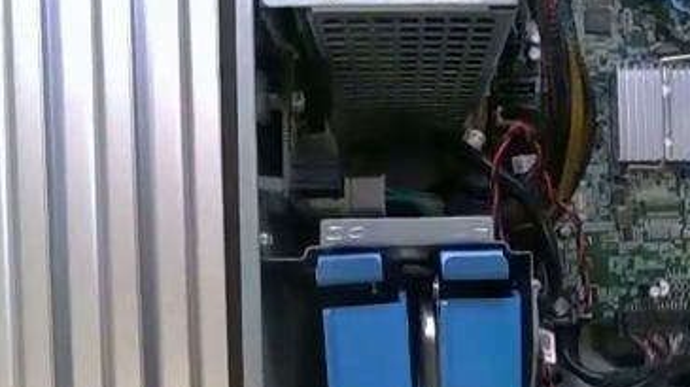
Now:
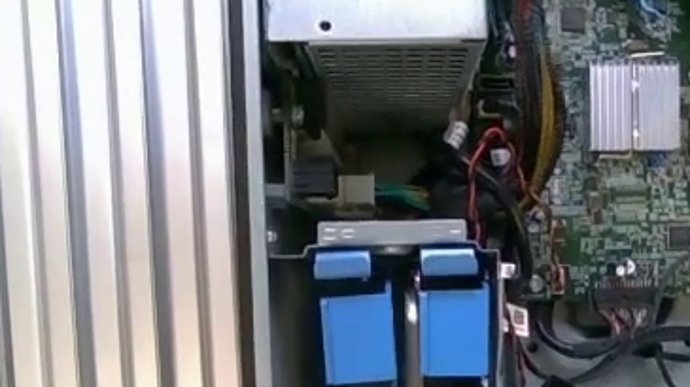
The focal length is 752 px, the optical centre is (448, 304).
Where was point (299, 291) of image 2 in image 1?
[298, 309]
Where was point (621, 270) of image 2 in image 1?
[654, 292]
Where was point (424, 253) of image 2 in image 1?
[445, 256]
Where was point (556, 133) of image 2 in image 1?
[587, 130]
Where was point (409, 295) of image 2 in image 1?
[426, 307]
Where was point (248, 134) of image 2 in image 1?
[239, 113]
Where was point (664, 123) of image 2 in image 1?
out of view
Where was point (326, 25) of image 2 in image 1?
out of view
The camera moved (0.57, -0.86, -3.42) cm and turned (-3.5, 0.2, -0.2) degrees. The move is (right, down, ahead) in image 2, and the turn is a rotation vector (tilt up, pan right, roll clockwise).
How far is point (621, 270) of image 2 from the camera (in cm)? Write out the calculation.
In image 1: (654, 292)
Lens distortion: small
Corrected for the turn = (654, 292) rotated by (3.5, -0.2, 0.2) degrees = (652, 247)
Disparity in x = 652 - 621 = 31 px
Pixels from centre = 652 - 448 = 204 px
Depth = (focal length * move right - pixels from centre * move ahead) / disparity = (752 * 0.57 - 204 * (-3.42)) / 31 = (428.64 - (-697.68)) / 31 = 1126.32 / 31 = 36.3 cm
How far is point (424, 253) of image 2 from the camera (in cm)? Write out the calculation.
In image 1: (445, 256)
Lens distortion: small
Corrected for the turn = (445, 256) rotated by (3.5, -0.2, 0.2) degrees = (443, 210)
Disparity in y = 210 - 253 = -43 px
Pixels from centre = 210 - 304 = -94 px
Depth = (focal length * move down - pixels from centre * move ahead) / disparity = (752 * (-0.86) - (-94) * (-3.42)) / (-43) = (-646.72 - 321.48) / (-43) = -968.2 / (-43) = 22.5 cm
